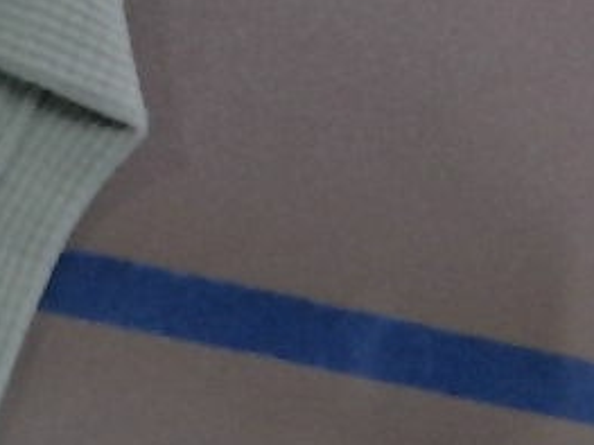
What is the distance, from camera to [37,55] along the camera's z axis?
0.428 feet

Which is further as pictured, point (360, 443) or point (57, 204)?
point (360, 443)

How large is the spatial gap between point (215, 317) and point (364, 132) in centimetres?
3.5

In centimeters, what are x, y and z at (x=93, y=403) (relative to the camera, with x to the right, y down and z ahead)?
(-2.9, 2.6, 15.0)

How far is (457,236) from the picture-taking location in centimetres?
16.5

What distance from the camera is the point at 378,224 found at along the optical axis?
0.161 m

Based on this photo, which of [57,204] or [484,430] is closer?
[57,204]

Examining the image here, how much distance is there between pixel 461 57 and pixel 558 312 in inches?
1.72

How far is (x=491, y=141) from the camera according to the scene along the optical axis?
16.5 centimetres

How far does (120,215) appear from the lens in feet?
0.484

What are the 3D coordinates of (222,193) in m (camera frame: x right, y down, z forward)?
(-0.011, -0.004, 0.152)

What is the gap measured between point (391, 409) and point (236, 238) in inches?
1.46

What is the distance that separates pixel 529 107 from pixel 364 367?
0.156 feet

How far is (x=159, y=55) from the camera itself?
0.479ft

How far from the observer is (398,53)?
158 mm

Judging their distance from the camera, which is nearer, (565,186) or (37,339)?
(37,339)

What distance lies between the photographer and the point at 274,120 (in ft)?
0.503

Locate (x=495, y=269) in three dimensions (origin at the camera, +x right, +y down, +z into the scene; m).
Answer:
(0.030, 0.007, 0.168)

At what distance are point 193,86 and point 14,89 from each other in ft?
0.086

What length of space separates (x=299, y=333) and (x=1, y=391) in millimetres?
44

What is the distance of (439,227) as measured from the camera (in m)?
0.164
